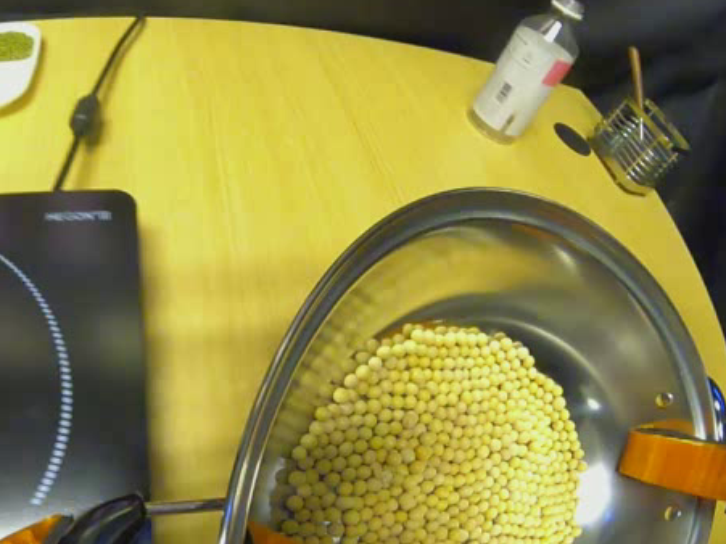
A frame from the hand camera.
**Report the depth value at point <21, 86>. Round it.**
31 cm

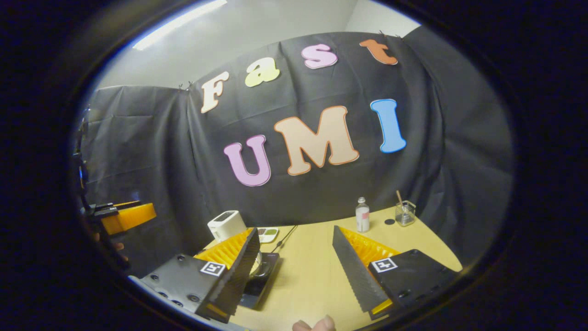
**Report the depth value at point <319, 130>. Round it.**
70 cm

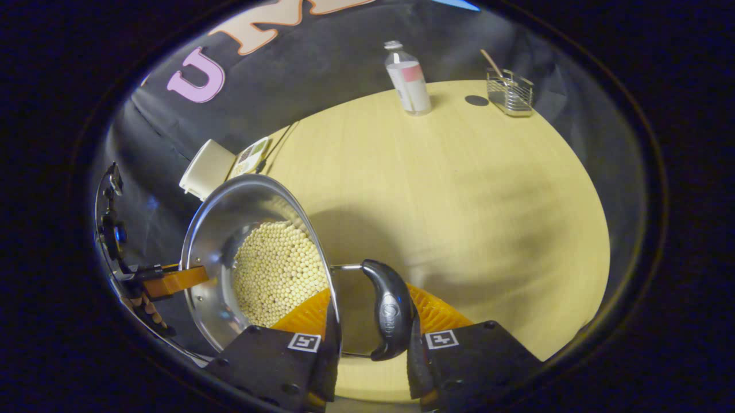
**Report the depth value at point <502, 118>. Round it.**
25 cm

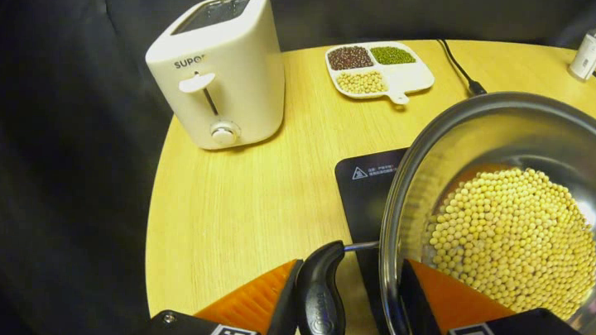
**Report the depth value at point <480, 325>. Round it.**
6 cm

